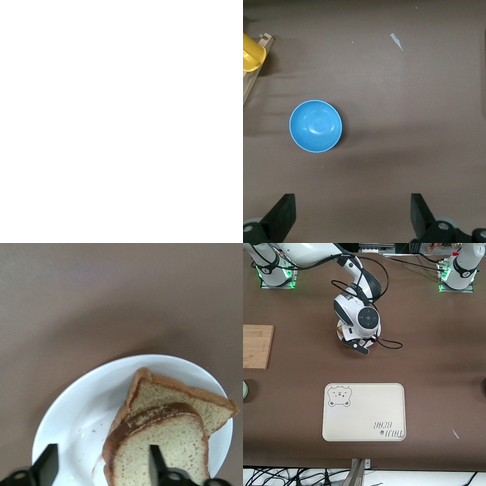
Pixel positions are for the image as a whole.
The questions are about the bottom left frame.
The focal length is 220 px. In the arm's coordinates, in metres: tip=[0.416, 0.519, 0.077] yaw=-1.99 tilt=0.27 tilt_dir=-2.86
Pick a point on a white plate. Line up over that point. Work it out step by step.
White plate: pixel (78, 415)
Spot straight below the gripper: (96, 411)
Error right in the image ≈ -0.019 m
Error up in the image ≈ 0.000 m
Image right, in the arm's axes = (cos(yaw), sin(yaw)) = (cos(-1.99), sin(-1.99)) = (-0.407, -0.913)
Image up, in the arm's axes = (-sin(yaw), cos(yaw)) = (0.913, -0.407)
Move = error right * image right + error up * image up = -0.019 * (-0.407, -0.913) + 0.000 * (0.913, -0.407) = (0.008, 0.017) m
New position = tip + move = (0.416, 0.519) + (0.008, 0.017) = (0.424, 0.536) m
Length of the move = sqrt(0.008^2 + 0.017^2) = 0.019 m
Lined up before the move (within 0.02 m)? 0.019 < 0.02, so yes
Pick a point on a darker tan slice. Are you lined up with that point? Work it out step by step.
Darker tan slice: pixel (184, 401)
Spot straight below the gripper: (96, 411)
Error right in the image ≈ 0.085 m
Error up in the image ≈ 0.018 m
Image right, in the arm's axes = (cos(yaw), sin(yaw)) = (cos(-1.99), sin(-1.99)) = (-0.407, -0.913)
Image up, in the arm's axes = (-sin(yaw), cos(yaw)) = (0.913, -0.407)
Move = error right * image right + error up * image up = 0.085 * (-0.407, -0.913) + 0.018 * (0.913, -0.407) = (-0.018, -0.085) m
New position = tip + move = (0.416, 0.519) + (-0.018, -0.085) = (0.398, 0.434) m
Length of the move = sqrt((-0.018)^2 + (-0.085)^2) = 0.087 m
Lined up (within 0.02 m)? 0.087 >= 0.02, so no
